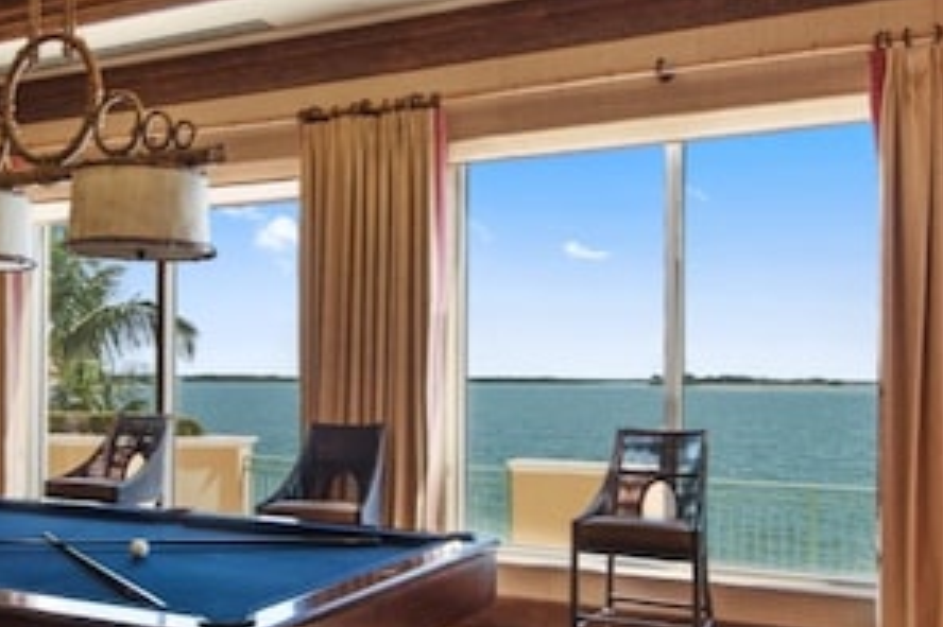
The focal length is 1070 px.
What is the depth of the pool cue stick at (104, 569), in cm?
283.3
